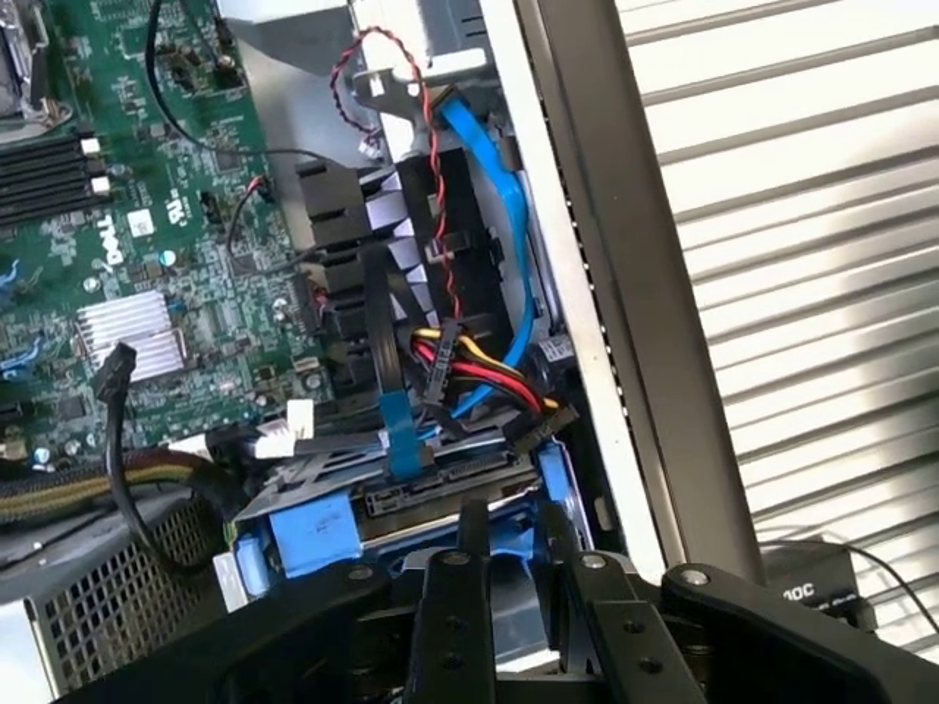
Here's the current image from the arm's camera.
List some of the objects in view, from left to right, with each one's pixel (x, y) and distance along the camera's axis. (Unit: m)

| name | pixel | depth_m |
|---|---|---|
| black cable connector | [112, 380] | 0.255 |
| silver heatsink | [141, 321] | 0.307 |
| green motherboard | [157, 241] | 0.317 |
| black cable connector | [266, 189] | 0.311 |
| black cable connector | [440, 371] | 0.157 |
| black cable connector | [524, 434] | 0.185 |

